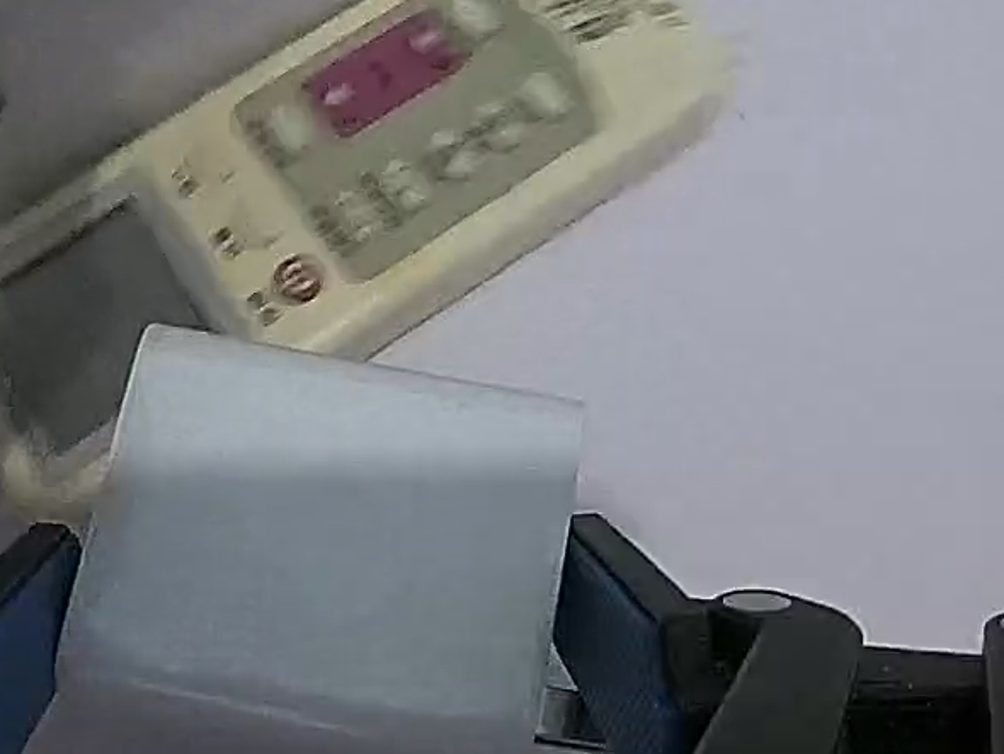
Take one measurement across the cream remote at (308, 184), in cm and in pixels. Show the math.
Physical size ≈ 5.4 cm
Edges: (242, 76), (401, 334)
Size in pixels = √((401 - 242)² + (334 - 76)²) = 303 px
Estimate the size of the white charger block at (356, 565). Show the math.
Physical size ≈ 4.8 cm
Edges: (94, 518), (553, 601)
Size in pixels = √((553 - 94)² + (601 - 518)²) = 466 px
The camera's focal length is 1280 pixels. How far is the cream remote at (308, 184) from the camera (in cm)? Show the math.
Distance from the camera = focal length · physical size / size in pixels = 1280 · 5.4 / 303 = 22.8 cm
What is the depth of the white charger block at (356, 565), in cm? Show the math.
Distance from the camera = focal length · physical size / size in pixels = 1280 · 4.8 / 466 = 13.2 cm
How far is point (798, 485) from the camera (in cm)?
21.4
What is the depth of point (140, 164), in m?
0.224
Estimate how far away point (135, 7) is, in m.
0.200
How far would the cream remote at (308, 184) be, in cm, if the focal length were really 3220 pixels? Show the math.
Distance from the camera = focal length · physical size / size in pixels = 3220 · 5.4 / 303 = 57.4 cm
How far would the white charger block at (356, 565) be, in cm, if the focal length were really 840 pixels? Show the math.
Distance from the camera = focal length · physical size / size in pixels = 840 · 4.8 / 466 = 8.7 cm
